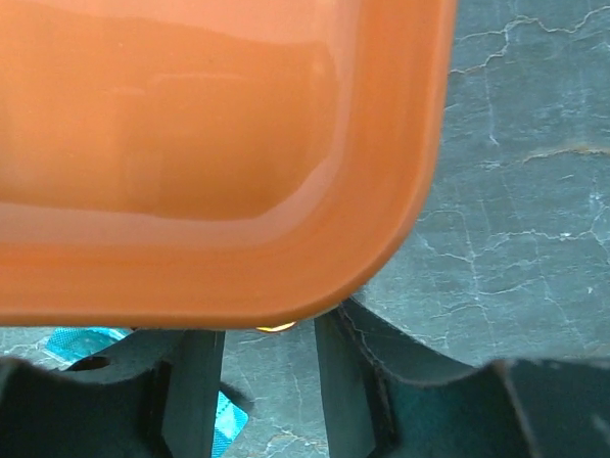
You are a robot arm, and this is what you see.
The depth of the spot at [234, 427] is 15.6 centimetres.
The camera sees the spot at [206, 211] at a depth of 7.3 centimetres.
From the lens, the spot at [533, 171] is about 15.1 centimetres away.
